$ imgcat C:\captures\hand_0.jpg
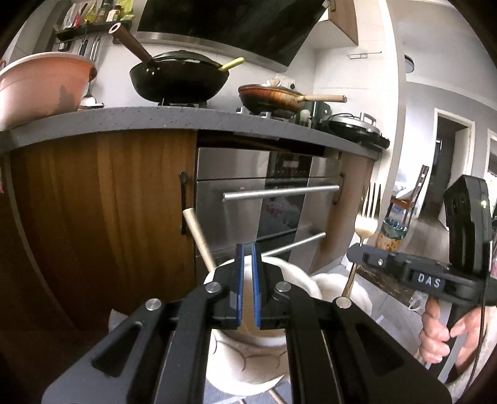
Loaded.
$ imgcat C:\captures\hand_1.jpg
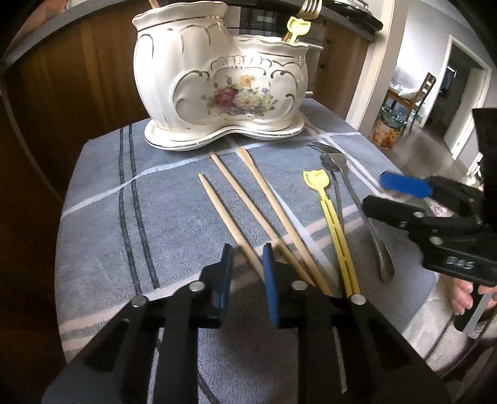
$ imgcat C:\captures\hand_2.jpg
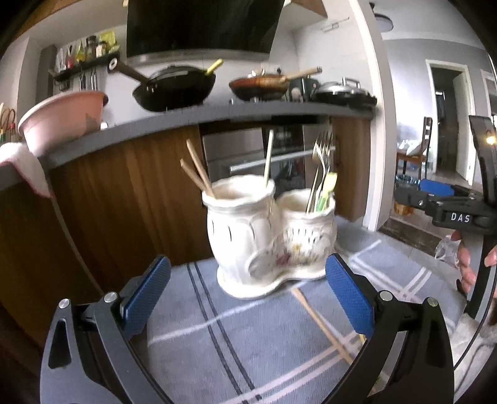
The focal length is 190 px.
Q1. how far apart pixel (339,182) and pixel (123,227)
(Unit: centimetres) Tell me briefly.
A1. It's about 94.9 centimeters.

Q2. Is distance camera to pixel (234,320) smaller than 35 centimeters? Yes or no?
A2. Yes

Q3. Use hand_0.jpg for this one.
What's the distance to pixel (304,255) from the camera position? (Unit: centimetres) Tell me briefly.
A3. 82.0 centimeters.

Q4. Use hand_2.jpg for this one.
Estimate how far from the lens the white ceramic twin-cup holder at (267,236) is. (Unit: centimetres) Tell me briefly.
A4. Somewhere near 20.3 centimeters.

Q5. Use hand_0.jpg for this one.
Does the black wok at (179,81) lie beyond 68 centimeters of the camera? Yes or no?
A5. No

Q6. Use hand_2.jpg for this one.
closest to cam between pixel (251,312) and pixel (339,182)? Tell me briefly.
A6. Pixel (251,312) is closest.

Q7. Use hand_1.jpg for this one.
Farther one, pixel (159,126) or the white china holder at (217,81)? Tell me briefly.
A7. It would be pixel (159,126).

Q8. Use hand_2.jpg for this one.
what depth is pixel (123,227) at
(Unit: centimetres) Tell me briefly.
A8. It's about 46.0 centimeters away.

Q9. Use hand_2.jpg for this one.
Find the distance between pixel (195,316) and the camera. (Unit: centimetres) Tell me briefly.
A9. Its depth is about 22.4 centimeters.

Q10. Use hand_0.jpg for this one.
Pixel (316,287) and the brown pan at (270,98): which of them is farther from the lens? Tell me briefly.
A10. The brown pan at (270,98).

